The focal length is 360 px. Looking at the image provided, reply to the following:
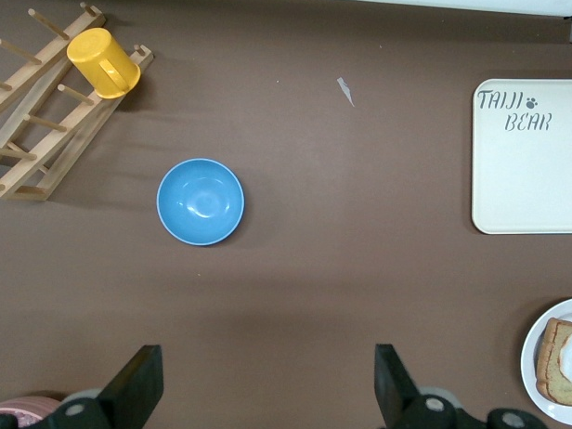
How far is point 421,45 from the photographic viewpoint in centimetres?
60.6

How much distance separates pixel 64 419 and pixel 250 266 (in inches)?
20.22

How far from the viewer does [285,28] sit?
23.75 inches

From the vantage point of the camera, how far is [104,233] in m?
0.61

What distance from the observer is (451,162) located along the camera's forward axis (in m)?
0.61

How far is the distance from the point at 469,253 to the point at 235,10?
1.888 feet

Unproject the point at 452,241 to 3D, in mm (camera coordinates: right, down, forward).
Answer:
(289, 48, 615)

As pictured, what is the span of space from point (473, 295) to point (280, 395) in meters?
0.38

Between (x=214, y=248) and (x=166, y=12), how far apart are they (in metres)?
0.40

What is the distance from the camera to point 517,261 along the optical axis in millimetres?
616

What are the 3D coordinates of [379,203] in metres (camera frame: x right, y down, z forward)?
(0.160, -0.018, 0.612)

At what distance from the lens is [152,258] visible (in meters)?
0.61

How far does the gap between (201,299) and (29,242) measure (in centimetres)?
30.4

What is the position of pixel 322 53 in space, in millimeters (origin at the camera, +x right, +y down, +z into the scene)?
(62, -272, 605)

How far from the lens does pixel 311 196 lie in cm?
61.1

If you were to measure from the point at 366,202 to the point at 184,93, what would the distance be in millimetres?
358

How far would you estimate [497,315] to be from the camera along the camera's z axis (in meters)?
0.62

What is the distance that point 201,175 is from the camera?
582mm
